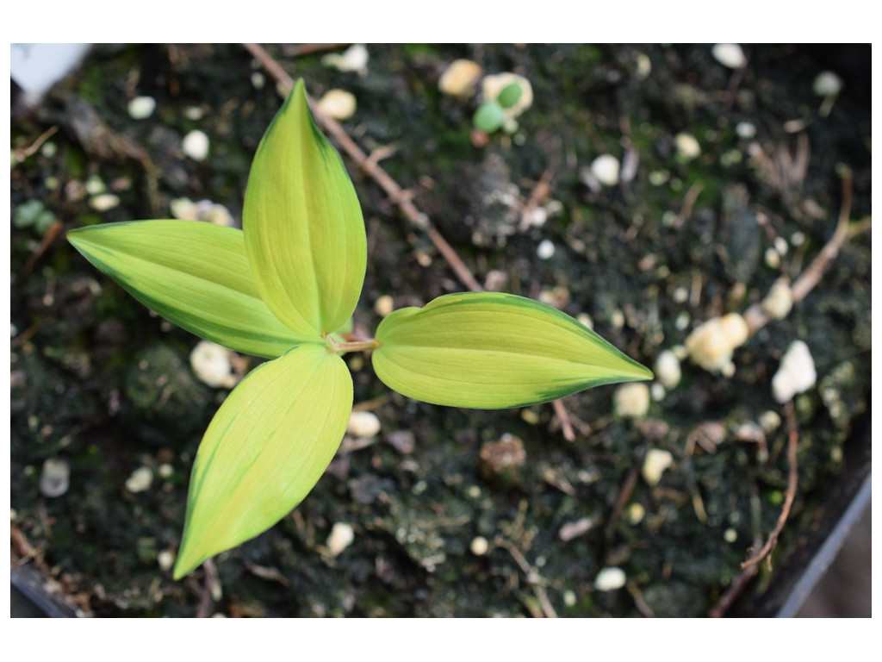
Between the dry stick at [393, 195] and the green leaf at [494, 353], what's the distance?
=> 47 mm.
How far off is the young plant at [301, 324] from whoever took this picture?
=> 105 mm.
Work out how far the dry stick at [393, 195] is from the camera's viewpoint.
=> 142 mm.
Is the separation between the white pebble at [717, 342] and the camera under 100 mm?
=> No.
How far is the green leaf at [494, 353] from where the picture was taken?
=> 101 mm.
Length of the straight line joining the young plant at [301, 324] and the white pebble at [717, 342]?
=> 65 mm.
